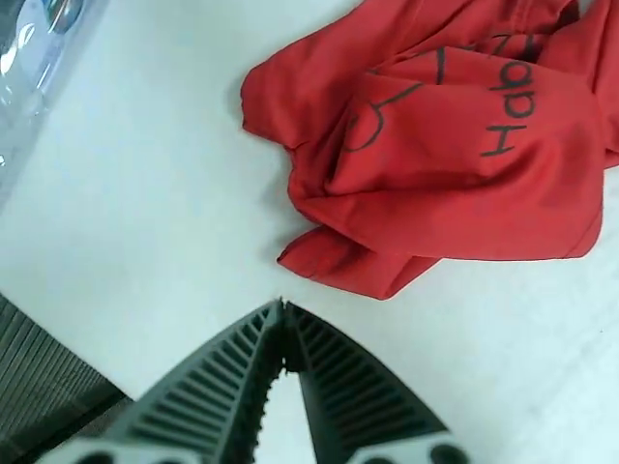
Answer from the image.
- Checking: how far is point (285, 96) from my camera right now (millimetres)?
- The depth is 239 mm.
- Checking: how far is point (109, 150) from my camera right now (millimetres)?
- The depth is 276 mm.
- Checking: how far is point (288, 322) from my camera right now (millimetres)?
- The depth is 123 mm.
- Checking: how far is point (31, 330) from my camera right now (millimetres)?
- The depth is 1102 mm.
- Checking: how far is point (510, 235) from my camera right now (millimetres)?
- The depth is 210 mm.
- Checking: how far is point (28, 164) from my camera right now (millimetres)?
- The depth is 287 mm.
